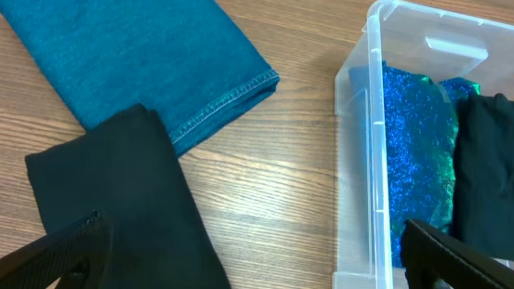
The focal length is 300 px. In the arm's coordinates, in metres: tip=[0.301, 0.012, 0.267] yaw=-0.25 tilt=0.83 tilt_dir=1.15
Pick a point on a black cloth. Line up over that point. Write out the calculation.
Black cloth: pixel (110, 173)
Where the gripper would land: (210, 231)
Gap right in the image ≈ -0.100 m
Gap up in the image ≈ 0.051 m
Image right, in the arm's axes = (cos(yaw), sin(yaw)) = (cos(-0.25), sin(-0.25)) = (0.969, -0.247)
Image up, in the arm's axes = (-sin(yaw), cos(yaw)) = (0.247, 0.969)
Move = gap right * image right + gap up * image up = -0.100 * (0.969, -0.247) + 0.051 * (0.247, 0.969) = (-0.084, 0.074) m
Goal = tip + move = (0.301, 0.012) + (-0.084, 0.074) = (0.217, 0.086) m
Distance to move = sqrt((-0.084)^2 + 0.074^2) = 0.112 m
Lined up before the move (within 0.02 m)? 0.112 >= 0.02, so no
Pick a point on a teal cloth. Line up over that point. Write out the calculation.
Teal cloth: pixel (130, 37)
Where the gripper would land: (210, 231)
Gap right in the image ≈ -0.110 m
Gap up in the image ≈ 0.217 m
Image right, in the arm's axes = (cos(yaw), sin(yaw)) = (cos(-0.25), sin(-0.25)) = (0.969, -0.247)
Image up, in the arm's axes = (-sin(yaw), cos(yaw)) = (0.247, 0.969)
Move = gap right * image right + gap up * image up = -0.110 * (0.969, -0.247) + 0.217 * (0.247, 0.969) = (-0.053, 0.237) m
Goal = tip + move = (0.301, 0.012) + (-0.053, 0.237) = (0.248, 0.249) m
Distance to move = sqrt((-0.053)^2 + 0.237^2) = 0.243 m
Lined up before the move (within 0.02 m)? 0.243 >= 0.02, so no
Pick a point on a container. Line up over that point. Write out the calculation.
Container: pixel (442, 44)
Where the gripper would land: (210, 231)
Gap right in the image ≈ 0.276 m
Gap up in the image ≈ 0.226 m
Image right, in the arm's axes = (cos(yaw), sin(yaw)) = (cos(-0.25), sin(-0.25)) = (0.969, -0.247)
Image up, in the arm's axes = (-sin(yaw), cos(yaw)) = (0.247, 0.969)
Move = gap right * image right + gap up * image up = 0.276 * (0.969, -0.247) + 0.226 * (0.247, 0.969) = (0.323, 0.151) m
Goal = tip + move = (0.301, 0.012) + (0.323, 0.151) = (0.624, 0.163) m
Distance to move = sqrt(0.323^2 + 0.151^2) = 0.357 m
Lined up before the move (within 0.02 m)? 0.357 >= 0.02, so no
